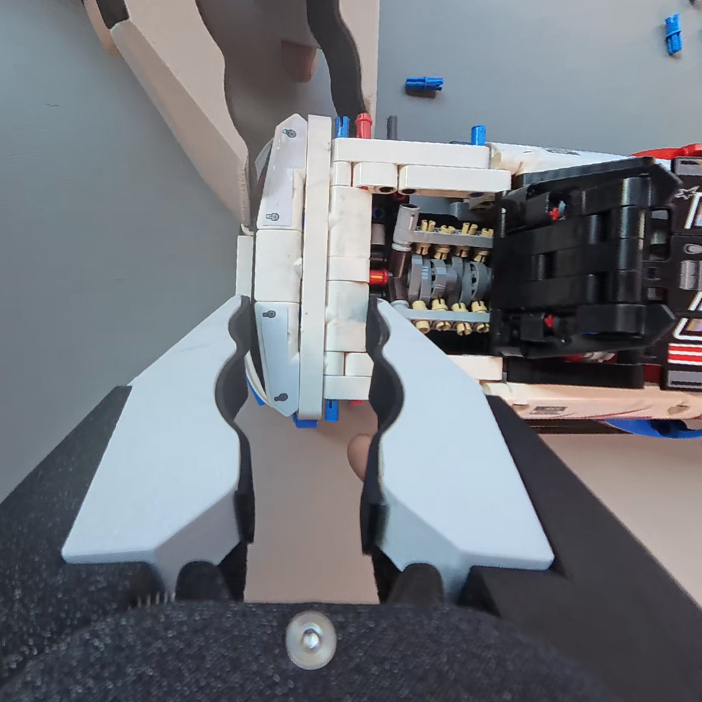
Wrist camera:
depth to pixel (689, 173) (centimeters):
13.9
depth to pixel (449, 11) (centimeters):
19.3
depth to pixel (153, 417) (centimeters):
8.2
